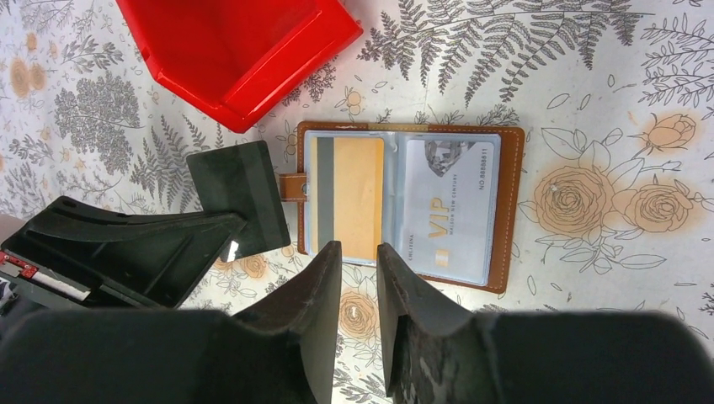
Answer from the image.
For someone standing in front of the camera and facing it, is the red plastic bin at (x=231, y=50) to their left or right?
=> Right
To approach the red plastic bin at (x=231, y=50), should a gripper at the image's centre head right or left in the picture?
=> Left
